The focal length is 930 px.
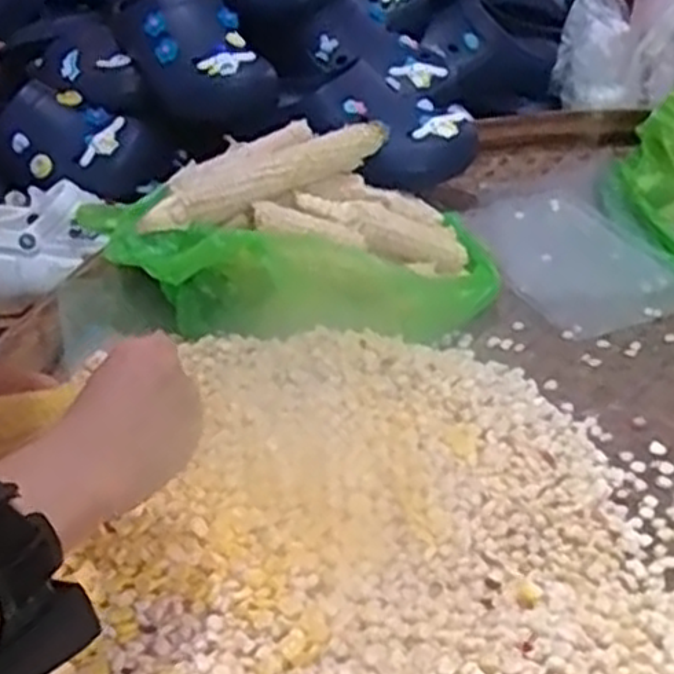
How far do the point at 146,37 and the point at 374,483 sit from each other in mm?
621

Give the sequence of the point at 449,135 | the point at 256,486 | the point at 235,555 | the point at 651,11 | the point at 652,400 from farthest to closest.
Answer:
the point at 651,11 > the point at 449,135 > the point at 652,400 > the point at 256,486 > the point at 235,555

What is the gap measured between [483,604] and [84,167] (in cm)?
65.8

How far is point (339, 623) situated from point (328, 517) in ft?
0.28

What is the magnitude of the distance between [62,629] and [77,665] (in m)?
0.11

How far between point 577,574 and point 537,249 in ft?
1.61

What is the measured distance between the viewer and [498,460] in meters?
0.63

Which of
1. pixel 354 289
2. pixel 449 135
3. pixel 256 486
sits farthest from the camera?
pixel 449 135

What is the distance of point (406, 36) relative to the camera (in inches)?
43.02

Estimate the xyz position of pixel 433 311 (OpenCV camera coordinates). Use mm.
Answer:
(87, -23, 842)

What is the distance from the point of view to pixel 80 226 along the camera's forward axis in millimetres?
920

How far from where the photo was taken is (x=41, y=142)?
0.99m

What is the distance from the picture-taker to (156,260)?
80.1cm

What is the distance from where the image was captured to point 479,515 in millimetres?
575

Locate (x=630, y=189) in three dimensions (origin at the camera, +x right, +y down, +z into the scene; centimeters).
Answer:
(31.1, -15.7, 100.5)

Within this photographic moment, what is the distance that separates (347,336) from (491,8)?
2.029 feet

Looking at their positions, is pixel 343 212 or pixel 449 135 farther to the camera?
pixel 449 135

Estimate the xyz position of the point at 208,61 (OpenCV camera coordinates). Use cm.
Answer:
(-13.1, -28.0, 94.6)

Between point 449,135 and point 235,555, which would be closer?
point 235,555

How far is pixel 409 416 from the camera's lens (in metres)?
0.67

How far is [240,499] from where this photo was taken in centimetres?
60.9

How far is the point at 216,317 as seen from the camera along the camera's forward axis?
862mm
